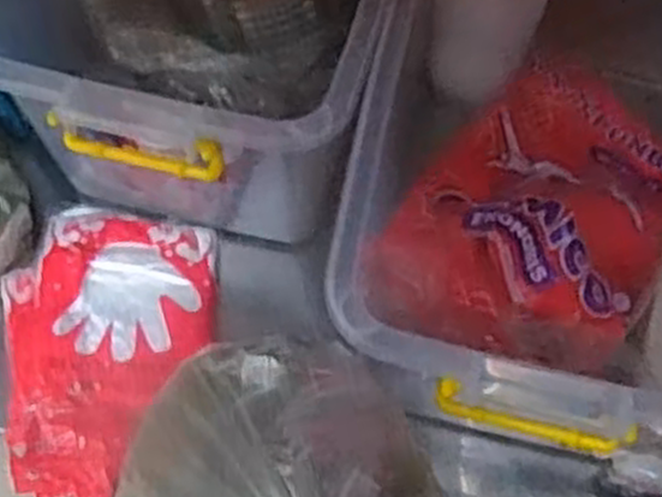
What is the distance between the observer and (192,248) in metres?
0.798

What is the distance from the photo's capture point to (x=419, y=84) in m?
0.818

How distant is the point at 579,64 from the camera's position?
2.582 feet

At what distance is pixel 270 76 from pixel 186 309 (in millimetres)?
206

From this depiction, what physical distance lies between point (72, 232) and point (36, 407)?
0.493 ft

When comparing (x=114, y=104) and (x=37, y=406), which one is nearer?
(x=114, y=104)

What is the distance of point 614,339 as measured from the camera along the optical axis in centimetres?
67.1

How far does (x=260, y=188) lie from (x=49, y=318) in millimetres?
204

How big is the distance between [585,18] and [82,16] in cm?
40.5

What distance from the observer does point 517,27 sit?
0.793 metres

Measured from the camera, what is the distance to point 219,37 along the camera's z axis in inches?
27.61

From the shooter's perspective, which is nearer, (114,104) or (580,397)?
(580,397)

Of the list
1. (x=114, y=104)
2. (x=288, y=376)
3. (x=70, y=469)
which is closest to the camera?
(x=288, y=376)

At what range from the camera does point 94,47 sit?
73.9 cm

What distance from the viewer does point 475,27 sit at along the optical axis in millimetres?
798

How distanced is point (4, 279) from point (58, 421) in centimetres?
13.2

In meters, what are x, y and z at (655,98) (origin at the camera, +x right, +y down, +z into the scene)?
(0.263, -0.122, 0.769)

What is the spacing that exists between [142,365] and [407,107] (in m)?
0.313

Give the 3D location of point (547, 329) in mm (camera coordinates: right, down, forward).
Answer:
(151, 56, 657)

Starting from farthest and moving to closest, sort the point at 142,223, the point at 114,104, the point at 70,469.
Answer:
the point at 142,223, the point at 70,469, the point at 114,104

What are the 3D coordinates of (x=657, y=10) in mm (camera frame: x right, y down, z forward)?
(258, -188, 749)

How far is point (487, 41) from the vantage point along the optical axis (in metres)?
0.802

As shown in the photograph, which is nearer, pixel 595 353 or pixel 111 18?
pixel 595 353
